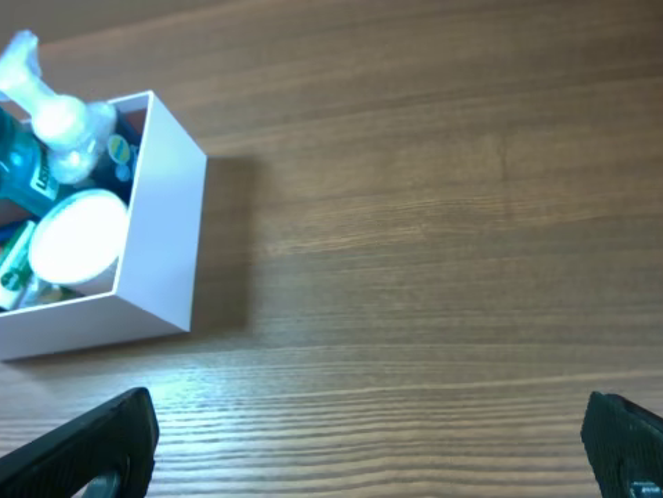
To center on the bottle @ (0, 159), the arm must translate left.
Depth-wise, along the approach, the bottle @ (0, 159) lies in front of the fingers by 0.252 m.
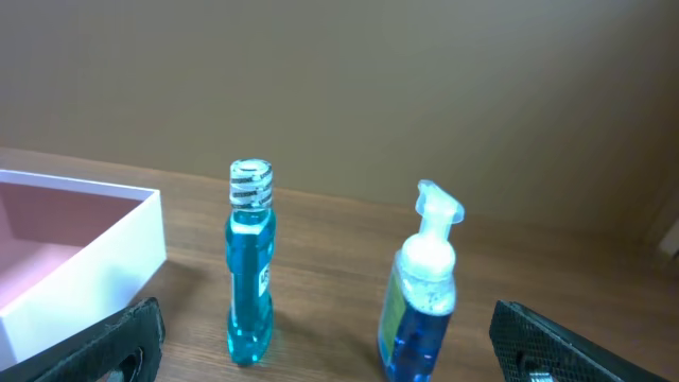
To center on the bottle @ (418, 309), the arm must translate right.
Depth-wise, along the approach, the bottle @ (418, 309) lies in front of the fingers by 0.123 m.
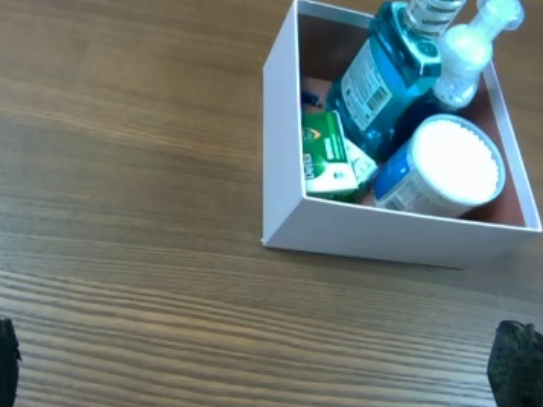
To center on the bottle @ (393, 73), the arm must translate right.
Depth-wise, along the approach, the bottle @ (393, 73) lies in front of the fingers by 0.299 m.
